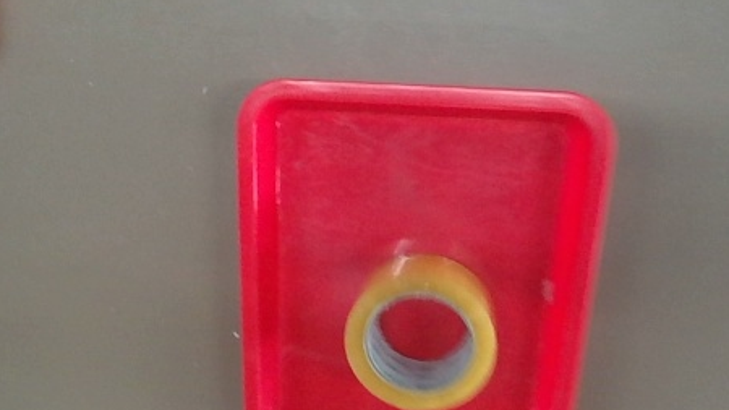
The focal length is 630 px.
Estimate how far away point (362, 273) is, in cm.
50.9
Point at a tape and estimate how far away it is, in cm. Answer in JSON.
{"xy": [423, 333], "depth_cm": 51.7}
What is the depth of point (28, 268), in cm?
54.9
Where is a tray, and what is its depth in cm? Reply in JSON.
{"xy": [264, 256], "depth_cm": 49.5}
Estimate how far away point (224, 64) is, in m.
0.473
